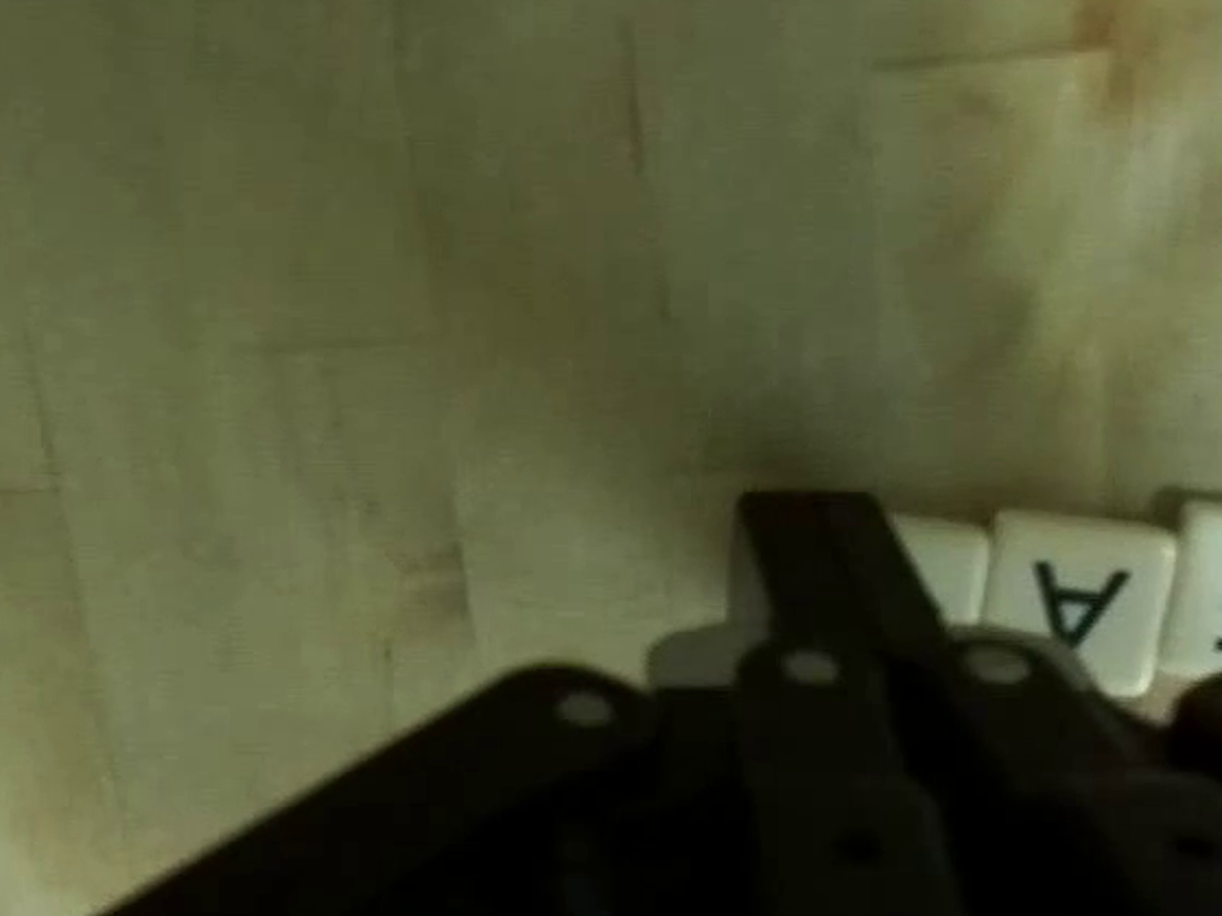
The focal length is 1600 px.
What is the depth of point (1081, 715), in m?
0.122
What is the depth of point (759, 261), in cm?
16.6
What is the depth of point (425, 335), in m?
0.174
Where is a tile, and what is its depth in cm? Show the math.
Pixel: (1085, 567)
Opposite edges: (988, 591), (1161, 614)
Size in pixels = √((1161 − 988)² + (614 − 591)²) = 175 px
Physical size ≈ 1.8 cm
Depth = focal length × physical size ÷ size in pixels = 1600 × 1.8 ÷ 175 = 16.5 cm
